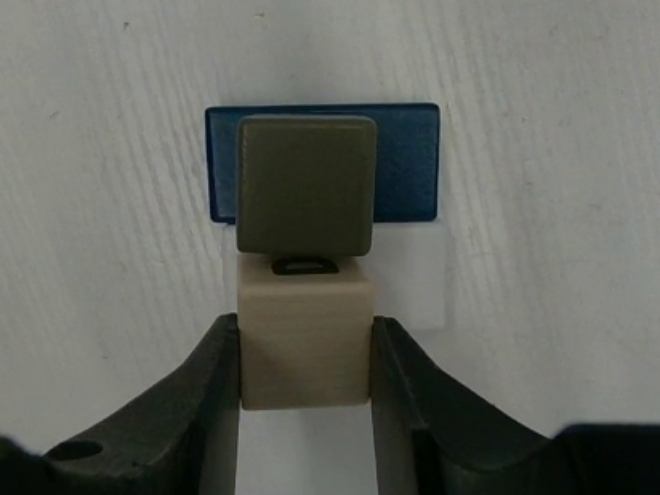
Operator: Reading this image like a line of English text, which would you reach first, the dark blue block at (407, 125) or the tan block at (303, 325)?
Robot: the tan block
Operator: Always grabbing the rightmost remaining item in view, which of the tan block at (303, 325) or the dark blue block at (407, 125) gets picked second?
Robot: the tan block
